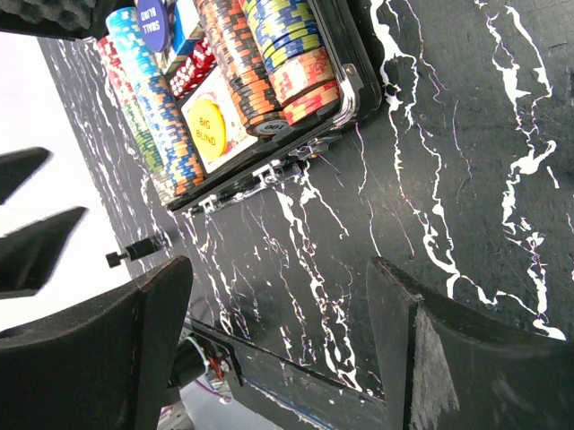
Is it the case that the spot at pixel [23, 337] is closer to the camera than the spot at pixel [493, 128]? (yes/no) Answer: Yes
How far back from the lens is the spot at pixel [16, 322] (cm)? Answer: Approximately 71.4cm
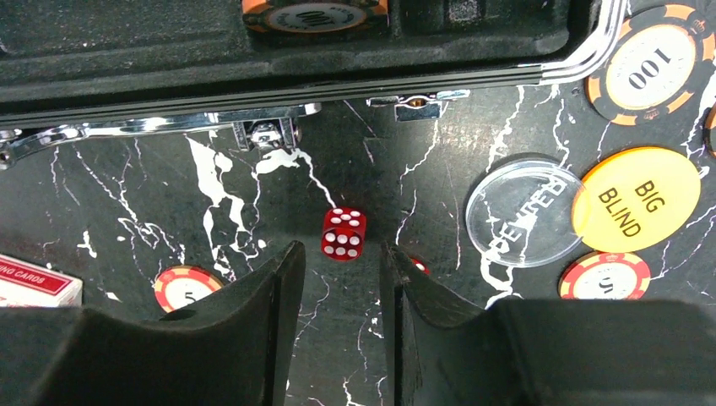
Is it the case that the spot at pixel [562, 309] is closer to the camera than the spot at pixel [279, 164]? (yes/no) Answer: Yes
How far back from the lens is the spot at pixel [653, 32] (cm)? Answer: Approximately 12.3cm
